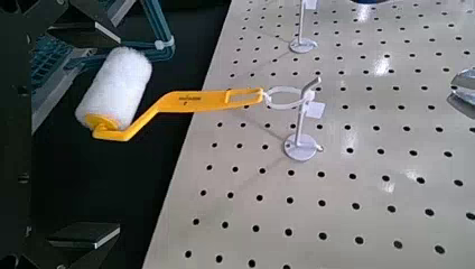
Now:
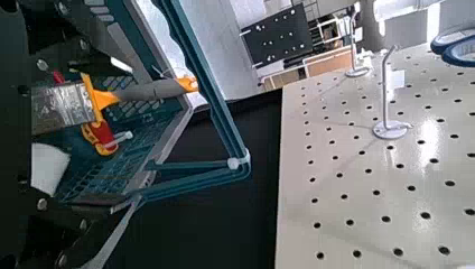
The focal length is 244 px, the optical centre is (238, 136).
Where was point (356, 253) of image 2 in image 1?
[242, 125]
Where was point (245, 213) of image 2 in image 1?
hidden
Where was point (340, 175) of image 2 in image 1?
[252, 74]
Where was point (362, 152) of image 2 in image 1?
[275, 60]
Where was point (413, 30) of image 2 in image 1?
out of view
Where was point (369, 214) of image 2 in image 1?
[260, 102]
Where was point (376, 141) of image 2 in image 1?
[288, 53]
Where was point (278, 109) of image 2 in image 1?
[225, 10]
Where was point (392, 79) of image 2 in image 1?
[308, 0]
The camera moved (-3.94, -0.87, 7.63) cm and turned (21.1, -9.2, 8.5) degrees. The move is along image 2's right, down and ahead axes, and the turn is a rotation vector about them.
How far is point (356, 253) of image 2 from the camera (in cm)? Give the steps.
Match in image 1: (242, 125)
Lens distortion: small
Without the rotation = (242, 125) rotated by (-21.1, 9.2, -8.5) degrees = (288, 215)
Shift in x = 288 - 356 = -68 px
Pixels from centre = 288 - 238 = 50 px
Depth = (focal length * move right - pixels from centre * move ahead) / shift = (244 * (-3.94) - 50 * 7.63) / (-68) = (-961.36 - 381.5) / (-68) = -1342.86 / (-68) = 19.7 cm
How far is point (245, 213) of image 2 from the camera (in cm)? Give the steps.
Match in image 1: hidden, so can't triangulate
Depth ≈ 29.5 cm
